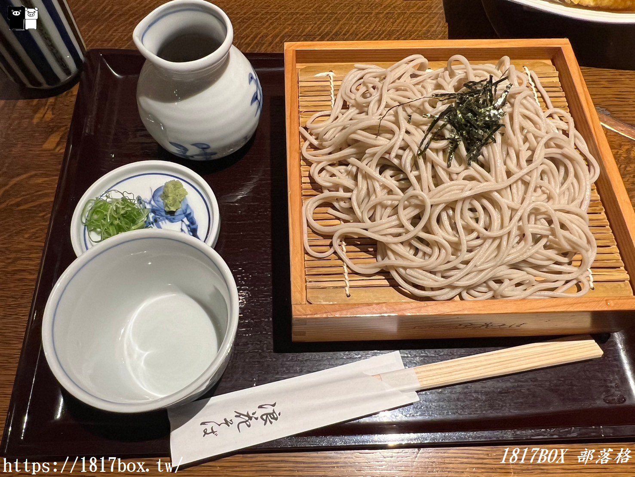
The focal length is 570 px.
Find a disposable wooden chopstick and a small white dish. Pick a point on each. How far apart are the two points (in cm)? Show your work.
Disposable wooden chopstick: at (495, 364), depth: about 30.8 cm
Small white dish: at (141, 322), depth: about 30.4 cm
Difference in the image plane: about 19.1 cm
Depth difference = 30.8 - 30.4 = 0.4 cm
Total distance = sqrt(difference in the image plane^2 + depth difference^2) = sqrt(19.1^2 + 0.4^2) = 19.1 cm
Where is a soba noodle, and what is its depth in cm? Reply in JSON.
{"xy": [458, 200], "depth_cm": 31.8}
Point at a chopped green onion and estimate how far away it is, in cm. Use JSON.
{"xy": [114, 214], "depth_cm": 32.7}
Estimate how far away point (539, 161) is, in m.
0.324
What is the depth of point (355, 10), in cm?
44.6
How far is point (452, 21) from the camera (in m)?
0.436
